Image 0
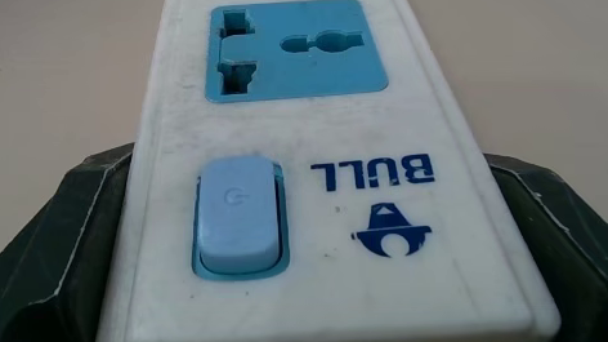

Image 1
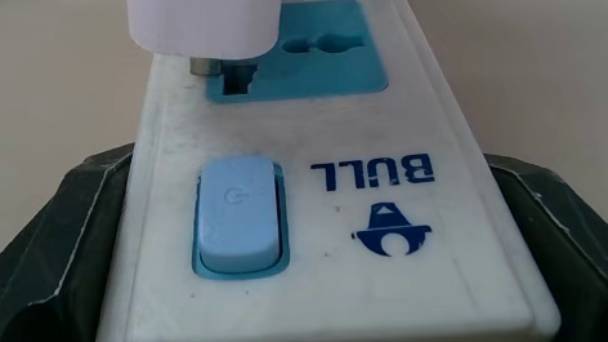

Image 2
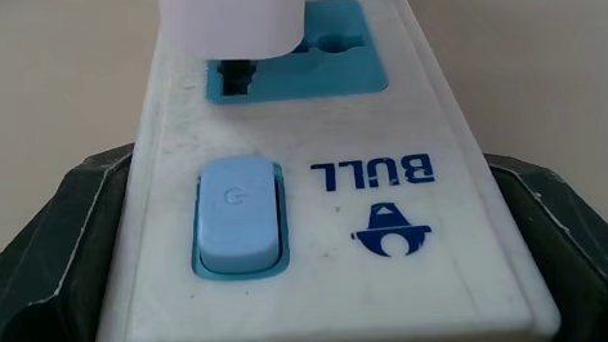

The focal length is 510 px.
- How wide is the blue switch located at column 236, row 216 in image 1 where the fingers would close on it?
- 11 millimeters.
